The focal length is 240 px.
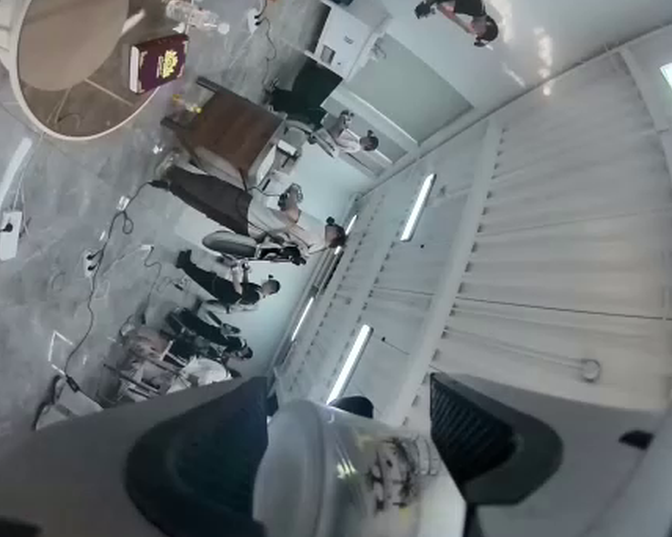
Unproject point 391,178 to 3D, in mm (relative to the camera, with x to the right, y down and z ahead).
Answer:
(1367, -2241, 5499)

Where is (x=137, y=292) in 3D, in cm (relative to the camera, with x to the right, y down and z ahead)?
(-221.2, 28.8, 223.0)

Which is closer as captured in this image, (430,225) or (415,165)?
(430,225)

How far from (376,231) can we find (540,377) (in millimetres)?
4191

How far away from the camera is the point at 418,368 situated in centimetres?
215.8

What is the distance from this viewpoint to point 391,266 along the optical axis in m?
3.798

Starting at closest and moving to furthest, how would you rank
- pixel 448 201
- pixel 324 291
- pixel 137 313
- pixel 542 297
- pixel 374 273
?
pixel 542 297
pixel 137 313
pixel 448 201
pixel 374 273
pixel 324 291

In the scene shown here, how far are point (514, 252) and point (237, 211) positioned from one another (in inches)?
93.21

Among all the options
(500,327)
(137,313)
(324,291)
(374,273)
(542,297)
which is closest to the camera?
(542,297)

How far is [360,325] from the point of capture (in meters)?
3.778

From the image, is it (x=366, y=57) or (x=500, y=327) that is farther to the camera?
(x=366, y=57)

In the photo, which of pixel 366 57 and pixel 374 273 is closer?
pixel 366 57

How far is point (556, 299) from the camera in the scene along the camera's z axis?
4.362ft

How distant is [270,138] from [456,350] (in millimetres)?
2356

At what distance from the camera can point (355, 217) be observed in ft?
20.230

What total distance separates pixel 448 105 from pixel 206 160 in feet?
12.256

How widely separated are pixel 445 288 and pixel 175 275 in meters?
3.692

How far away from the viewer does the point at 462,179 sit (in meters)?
3.031

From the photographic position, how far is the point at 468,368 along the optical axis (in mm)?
1792

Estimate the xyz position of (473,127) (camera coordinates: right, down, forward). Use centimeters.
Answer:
(218.0, -225.4, 306.7)

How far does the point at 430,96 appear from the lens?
10.362ft

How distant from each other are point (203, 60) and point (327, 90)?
2.546 metres

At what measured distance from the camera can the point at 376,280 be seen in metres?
4.056
